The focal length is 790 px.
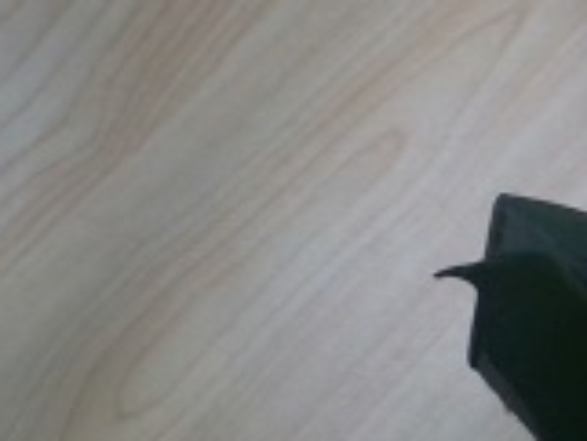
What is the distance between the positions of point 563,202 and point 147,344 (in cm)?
11.6

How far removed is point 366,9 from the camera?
22.2 centimetres

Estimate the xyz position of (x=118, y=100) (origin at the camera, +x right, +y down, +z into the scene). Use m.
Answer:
(-0.046, -0.032, 0.206)

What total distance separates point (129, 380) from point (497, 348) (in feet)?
0.387

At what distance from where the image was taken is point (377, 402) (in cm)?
20.9

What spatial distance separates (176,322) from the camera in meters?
0.201

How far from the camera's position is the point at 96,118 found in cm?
20.4

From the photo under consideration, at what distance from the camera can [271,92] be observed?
0.214m

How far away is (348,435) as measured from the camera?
8.11 inches

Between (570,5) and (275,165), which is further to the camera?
(570,5)

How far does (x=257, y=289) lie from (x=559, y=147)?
0.293ft

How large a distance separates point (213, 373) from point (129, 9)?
0.099 metres

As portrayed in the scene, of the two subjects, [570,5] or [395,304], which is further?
[570,5]

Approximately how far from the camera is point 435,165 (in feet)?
0.723

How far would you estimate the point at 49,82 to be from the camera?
0.203 metres

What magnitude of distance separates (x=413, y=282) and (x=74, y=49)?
108mm

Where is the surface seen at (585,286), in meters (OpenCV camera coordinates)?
(0.029, 0.007, 0.086)

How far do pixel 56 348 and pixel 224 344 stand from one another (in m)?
0.043

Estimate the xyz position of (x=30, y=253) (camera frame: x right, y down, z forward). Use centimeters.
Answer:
(-6.7, 0.8, 19.5)

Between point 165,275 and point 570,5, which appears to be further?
point 570,5

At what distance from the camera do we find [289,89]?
21.5cm
